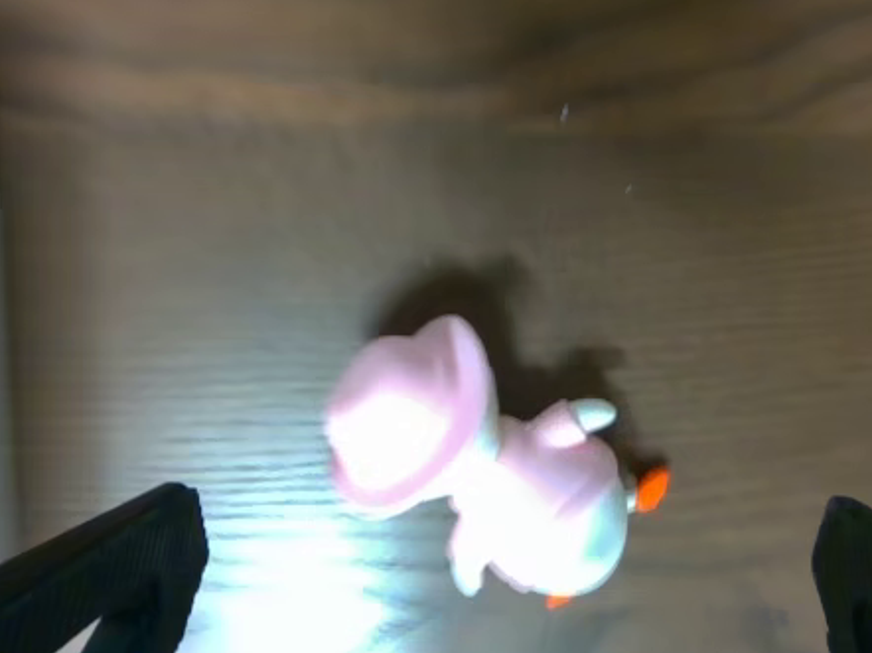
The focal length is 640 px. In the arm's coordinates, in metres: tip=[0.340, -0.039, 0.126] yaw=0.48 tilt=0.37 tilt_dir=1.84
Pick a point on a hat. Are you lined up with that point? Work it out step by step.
Hat: at (407, 411)
Going straight down, the gripper lands at: (475, 410)
Gap right in the picture ≈ -0.019 m
Gap up in the picture ≈ 0.000 m
Picture right, in the arm's axes = (cos(yaw), sin(yaw)) = (cos(0.48), sin(0.48)) = (0.887, 0.462)
Picture up, in the arm's axes = (-sin(yaw), cos(yaw)) = (-0.462, 0.887)
Move = gap right × picture right + gap up × picture up = -0.019 × (0.887, 0.462) + 0.000 × (-0.462, 0.887) = (-0.017, -0.009) m
New position = tip + move = (0.340, -0.039) + (-0.017, -0.009) = (0.323, -0.048) m
Length of the move = √((-0.017)² + (-0.009)²) = 0.019 m
Lined up (within 0.02 m)? 0.019 < 0.02, so yes
